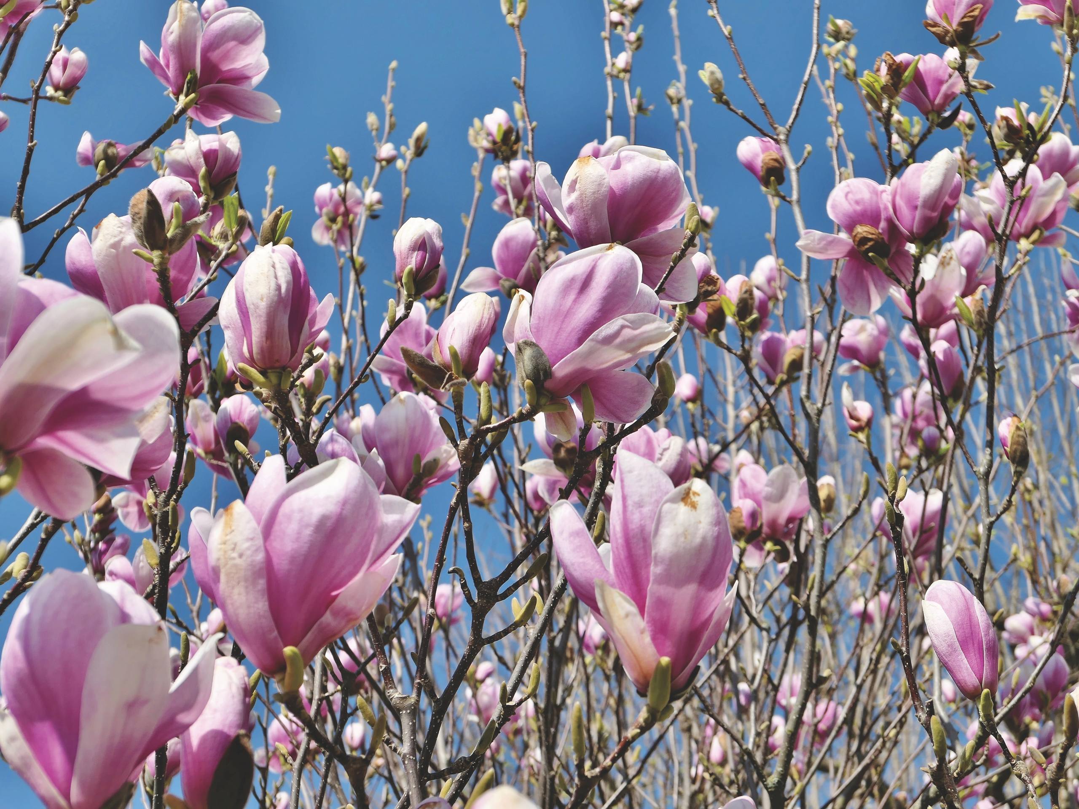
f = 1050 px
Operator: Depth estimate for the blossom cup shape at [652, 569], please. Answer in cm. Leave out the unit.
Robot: 41.0
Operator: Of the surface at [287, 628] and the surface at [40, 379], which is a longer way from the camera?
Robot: surface at [287, 628]
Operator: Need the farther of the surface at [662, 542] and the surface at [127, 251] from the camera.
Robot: surface at [127, 251]
